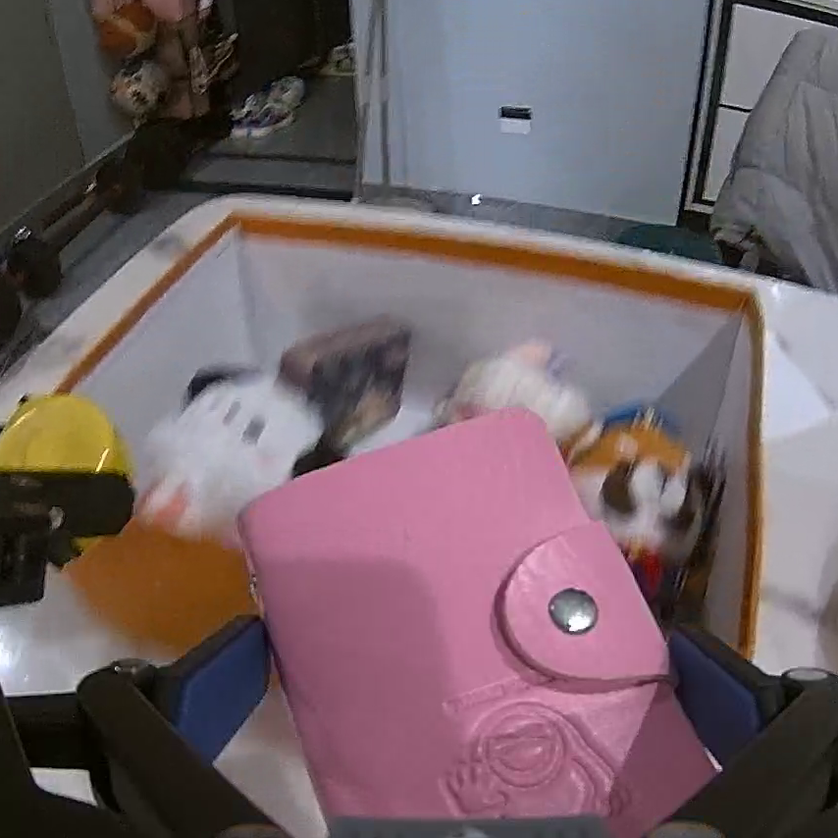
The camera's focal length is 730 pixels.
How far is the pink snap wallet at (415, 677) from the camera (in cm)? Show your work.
Real size ≈ 5.9 cm
Edges: (291, 719), (644, 600)
Size in the image = √((644 - 291)² + (719 - 600)²) = 373 px
Depth = focal length · real size / size in the image = 730 · 5.9 / 373 = 11.5 cm
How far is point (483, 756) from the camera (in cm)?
10.0
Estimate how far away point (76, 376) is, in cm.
28.4
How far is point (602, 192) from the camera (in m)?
1.932
